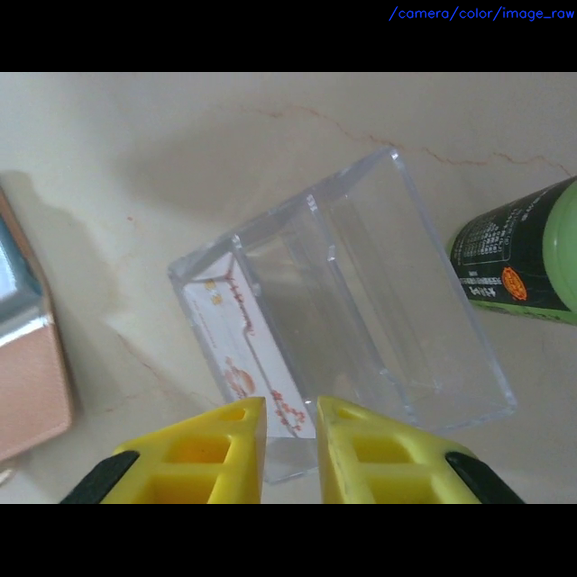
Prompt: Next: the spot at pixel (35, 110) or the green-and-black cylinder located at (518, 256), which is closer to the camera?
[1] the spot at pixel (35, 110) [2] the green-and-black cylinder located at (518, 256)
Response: [2]

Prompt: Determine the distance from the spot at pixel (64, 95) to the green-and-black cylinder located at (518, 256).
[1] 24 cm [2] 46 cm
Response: [1]

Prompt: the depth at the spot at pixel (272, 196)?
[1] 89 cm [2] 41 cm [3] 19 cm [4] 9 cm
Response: [3]

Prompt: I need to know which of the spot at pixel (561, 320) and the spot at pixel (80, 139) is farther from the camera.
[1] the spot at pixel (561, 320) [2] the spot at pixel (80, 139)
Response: [2]

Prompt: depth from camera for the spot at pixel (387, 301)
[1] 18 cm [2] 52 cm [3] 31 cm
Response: [1]

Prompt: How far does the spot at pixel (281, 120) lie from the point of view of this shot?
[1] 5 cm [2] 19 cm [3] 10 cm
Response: [2]

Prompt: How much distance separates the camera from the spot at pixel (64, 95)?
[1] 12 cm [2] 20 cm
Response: [2]

